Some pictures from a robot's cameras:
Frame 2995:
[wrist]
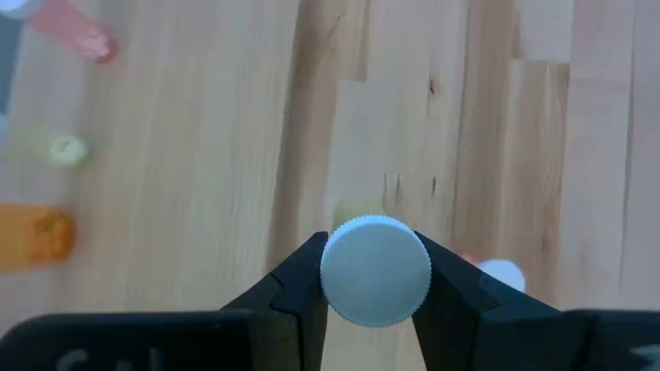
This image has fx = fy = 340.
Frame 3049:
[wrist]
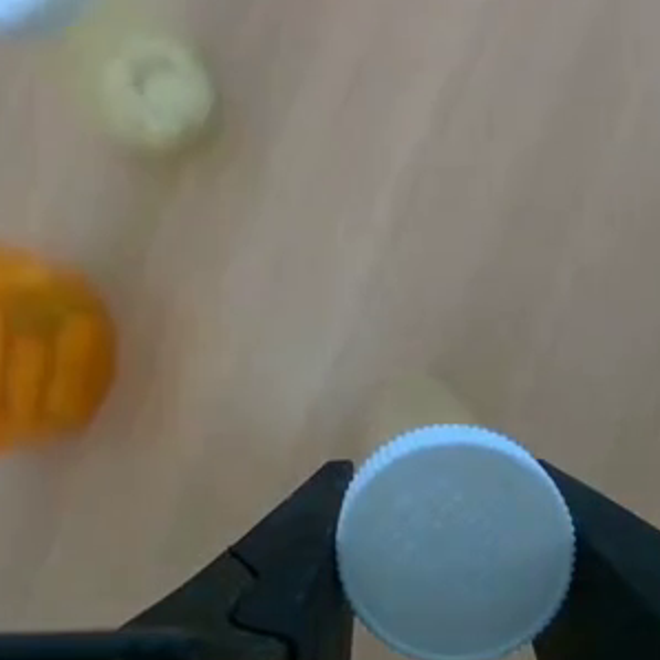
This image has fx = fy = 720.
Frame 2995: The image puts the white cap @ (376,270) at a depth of 0.079 metres.
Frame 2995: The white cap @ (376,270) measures 0.026 metres across.
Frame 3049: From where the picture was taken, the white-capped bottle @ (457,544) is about 0.078 metres away.
